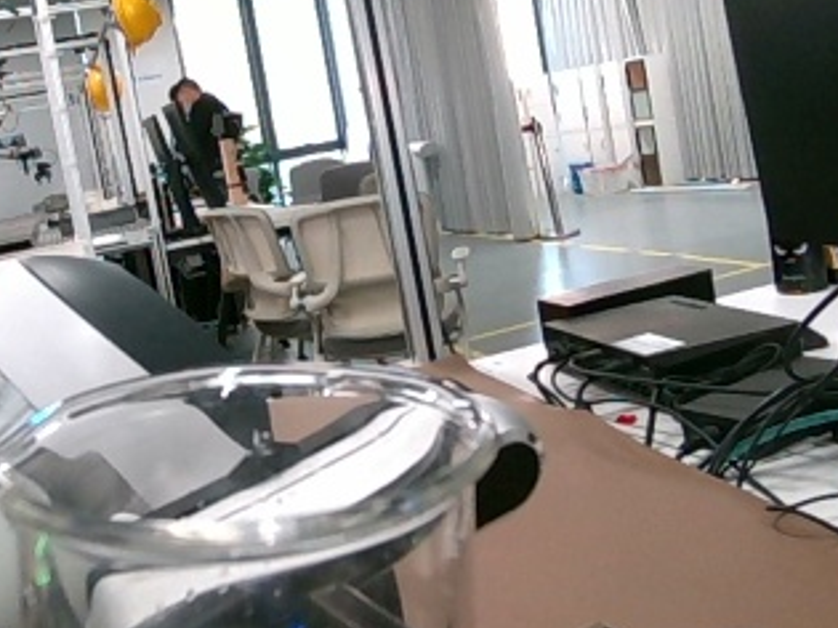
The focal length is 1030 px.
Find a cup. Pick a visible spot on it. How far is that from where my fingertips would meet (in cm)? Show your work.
Where the fingertips would meet: at (294, 592), depth ≈ 16.4 cm
Cup: at (246, 533), depth ≈ 9.7 cm
Forward = object depth - fingertip depth = 9.7 - 16.4 = -6.7 cm
Right of the fingertips ≈ 0.0 cm
Down from the fingertips ≈ -3.0 cm
Total distance = √(forward² + right² + down²) = √((-6.7)² + 0.0² + (-3.0)²) = 7.3 cm
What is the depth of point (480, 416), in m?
0.12
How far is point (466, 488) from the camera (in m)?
0.11
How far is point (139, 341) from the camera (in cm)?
25.7
